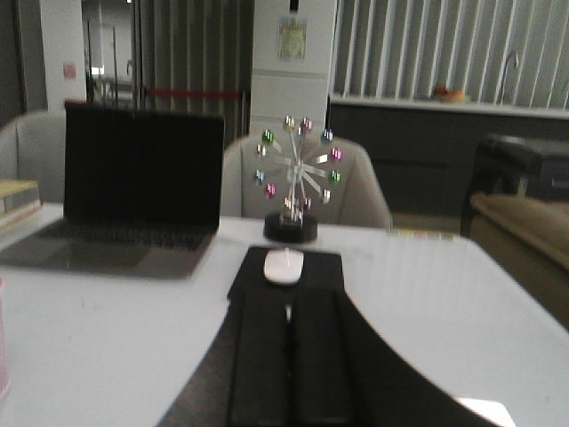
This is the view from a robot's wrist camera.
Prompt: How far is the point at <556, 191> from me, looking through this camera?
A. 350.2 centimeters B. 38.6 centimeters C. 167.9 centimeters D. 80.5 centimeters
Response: C

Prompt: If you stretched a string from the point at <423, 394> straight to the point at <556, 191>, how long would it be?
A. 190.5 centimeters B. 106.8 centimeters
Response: A

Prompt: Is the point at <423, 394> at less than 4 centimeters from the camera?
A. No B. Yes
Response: A

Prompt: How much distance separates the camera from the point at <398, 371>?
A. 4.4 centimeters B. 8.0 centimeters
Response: B

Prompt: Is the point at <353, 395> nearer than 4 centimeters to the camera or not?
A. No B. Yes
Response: A

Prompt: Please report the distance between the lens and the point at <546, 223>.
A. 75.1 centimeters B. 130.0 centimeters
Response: B

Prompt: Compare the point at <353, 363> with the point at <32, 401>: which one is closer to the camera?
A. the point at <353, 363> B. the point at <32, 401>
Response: A

